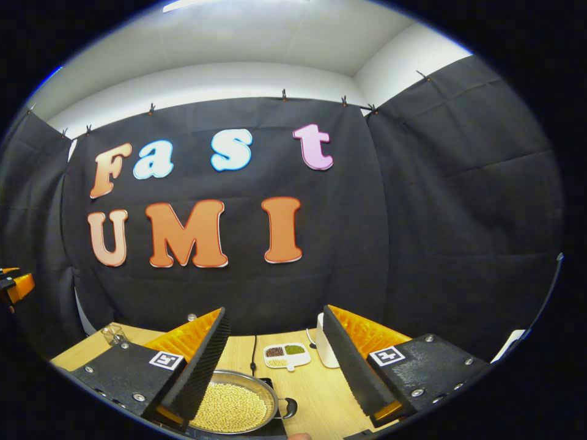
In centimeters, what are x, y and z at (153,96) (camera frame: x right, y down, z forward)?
(-93.2, -100.5, 81.6)

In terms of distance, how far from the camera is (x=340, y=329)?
0.316ft

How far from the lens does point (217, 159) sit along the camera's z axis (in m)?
0.804

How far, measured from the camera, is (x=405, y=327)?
74.8 centimetres

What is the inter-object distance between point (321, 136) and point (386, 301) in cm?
107.2

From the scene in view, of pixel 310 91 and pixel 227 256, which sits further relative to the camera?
pixel 310 91

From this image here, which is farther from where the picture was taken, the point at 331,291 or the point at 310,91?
the point at 310,91

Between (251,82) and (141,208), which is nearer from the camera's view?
(141,208)

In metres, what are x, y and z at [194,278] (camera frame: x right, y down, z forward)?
(-0.423, 0.287, 0.729)

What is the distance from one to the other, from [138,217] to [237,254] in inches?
20.23

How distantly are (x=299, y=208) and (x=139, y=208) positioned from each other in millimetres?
752

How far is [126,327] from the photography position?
0.558m

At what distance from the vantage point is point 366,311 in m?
0.896

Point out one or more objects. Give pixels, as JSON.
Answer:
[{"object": "pot", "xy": [231, 406]}]

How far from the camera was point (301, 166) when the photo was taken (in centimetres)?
90.3

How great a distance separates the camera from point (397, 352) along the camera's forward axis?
0.056 meters

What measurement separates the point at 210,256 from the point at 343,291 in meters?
0.642

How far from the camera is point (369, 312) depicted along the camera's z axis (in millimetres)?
900
